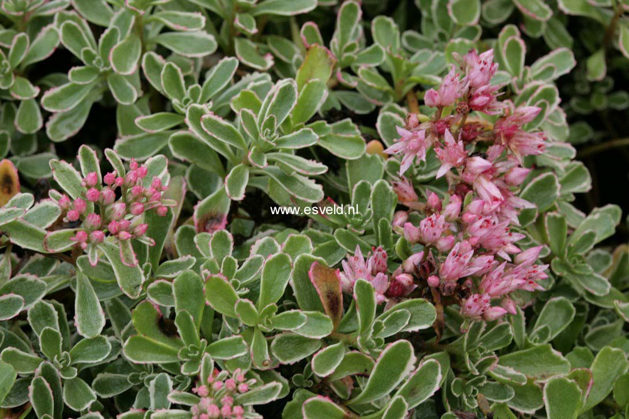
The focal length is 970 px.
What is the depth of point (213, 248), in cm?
28.1
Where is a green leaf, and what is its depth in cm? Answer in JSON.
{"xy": [537, 362], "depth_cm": 29.0}
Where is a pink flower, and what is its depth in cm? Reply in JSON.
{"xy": [409, 148], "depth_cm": 29.0}
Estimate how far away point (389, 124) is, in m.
0.33
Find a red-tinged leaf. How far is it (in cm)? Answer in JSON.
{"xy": [328, 289], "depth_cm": 27.0}
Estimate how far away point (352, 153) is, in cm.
30.7
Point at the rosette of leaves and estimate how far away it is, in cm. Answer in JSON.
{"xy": [273, 142], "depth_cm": 29.3}
